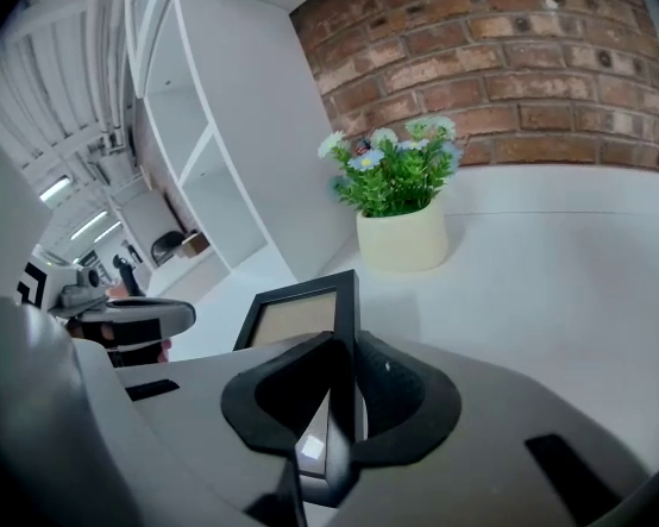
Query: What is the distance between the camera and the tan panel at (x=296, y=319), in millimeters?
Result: 142 mm
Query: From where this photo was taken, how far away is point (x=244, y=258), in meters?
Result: 0.460 m
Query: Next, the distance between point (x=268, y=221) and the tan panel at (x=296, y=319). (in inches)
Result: 5.2 in
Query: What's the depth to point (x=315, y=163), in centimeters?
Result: 26.7 cm
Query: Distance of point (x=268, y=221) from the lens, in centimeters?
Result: 21.8 cm
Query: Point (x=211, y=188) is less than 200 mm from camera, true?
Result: No
